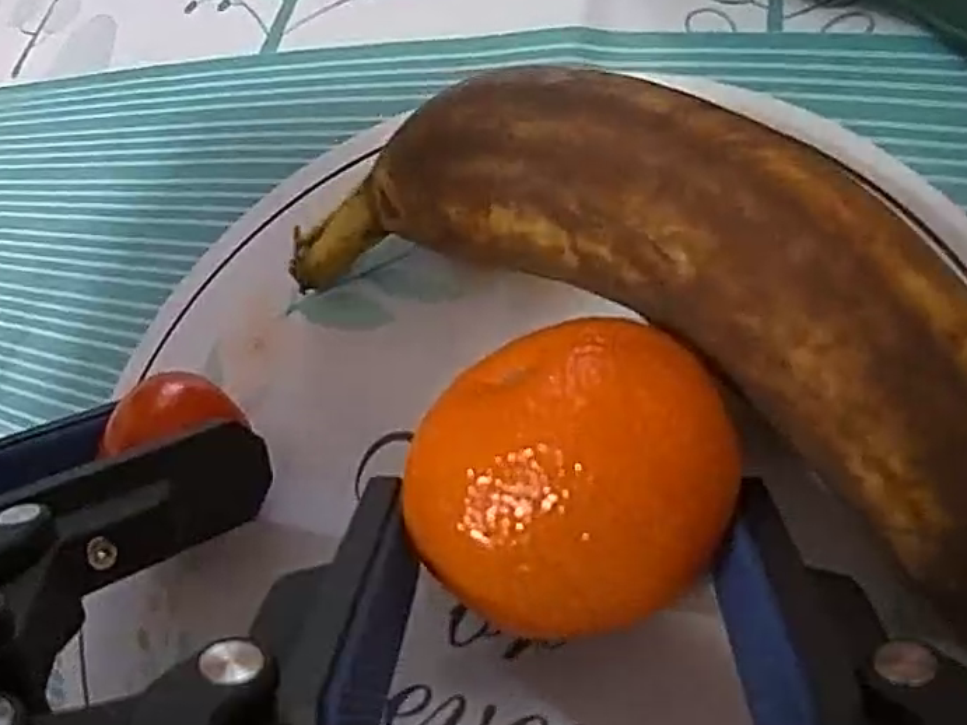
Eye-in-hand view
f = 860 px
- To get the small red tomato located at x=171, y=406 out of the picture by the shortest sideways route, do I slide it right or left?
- left
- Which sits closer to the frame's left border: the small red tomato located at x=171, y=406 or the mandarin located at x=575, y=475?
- the small red tomato
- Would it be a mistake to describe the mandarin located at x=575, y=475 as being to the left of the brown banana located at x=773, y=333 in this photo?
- no
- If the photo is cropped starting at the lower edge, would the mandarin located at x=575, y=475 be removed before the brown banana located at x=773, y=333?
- yes
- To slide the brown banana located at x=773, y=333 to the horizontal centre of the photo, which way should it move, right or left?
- left
